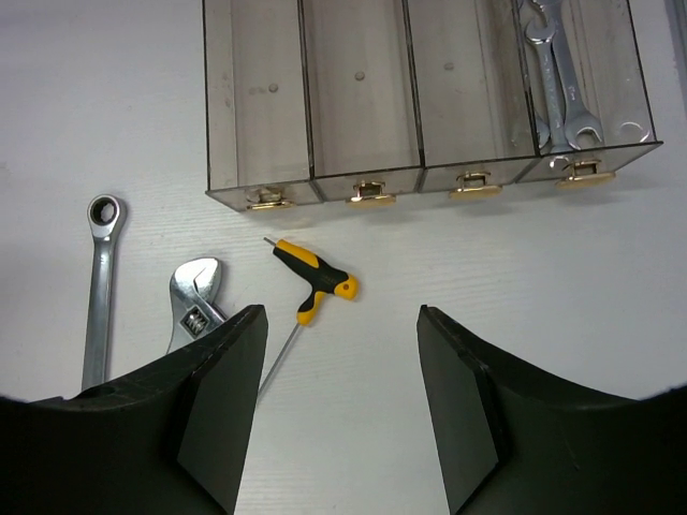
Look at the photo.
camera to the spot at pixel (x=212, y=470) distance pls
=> 91 millimeters
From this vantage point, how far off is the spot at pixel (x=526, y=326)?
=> 333 millimeters
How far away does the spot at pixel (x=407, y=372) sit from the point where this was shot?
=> 338 millimeters
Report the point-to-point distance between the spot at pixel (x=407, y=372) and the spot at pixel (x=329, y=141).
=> 206 millimeters
